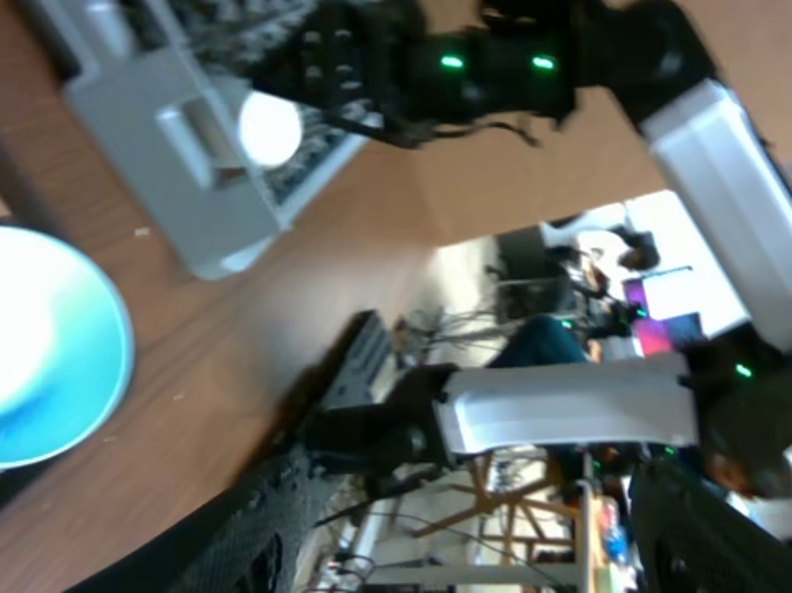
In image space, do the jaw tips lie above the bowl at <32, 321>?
No.
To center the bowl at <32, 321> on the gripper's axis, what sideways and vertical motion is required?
Go 25.4 cm to the left and 7.7 cm down.
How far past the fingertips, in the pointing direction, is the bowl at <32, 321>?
Still 20.0 cm.
